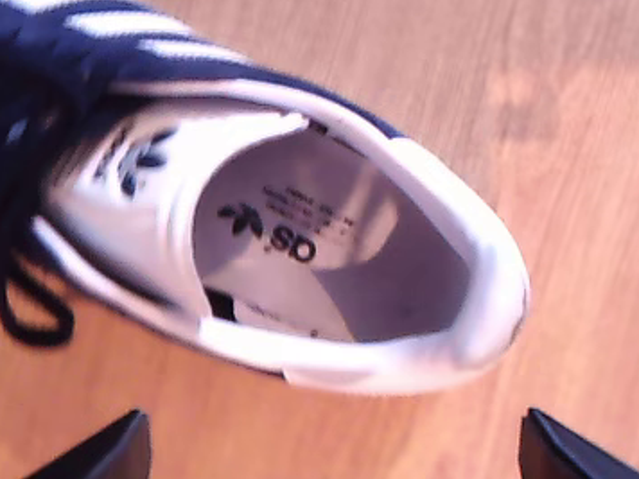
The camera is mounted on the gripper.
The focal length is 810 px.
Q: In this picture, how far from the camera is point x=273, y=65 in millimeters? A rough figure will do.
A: 302
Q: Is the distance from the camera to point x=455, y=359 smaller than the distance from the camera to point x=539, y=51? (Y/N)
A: Y
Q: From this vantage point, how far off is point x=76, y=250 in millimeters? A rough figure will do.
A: 213
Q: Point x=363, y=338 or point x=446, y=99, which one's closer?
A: point x=363, y=338
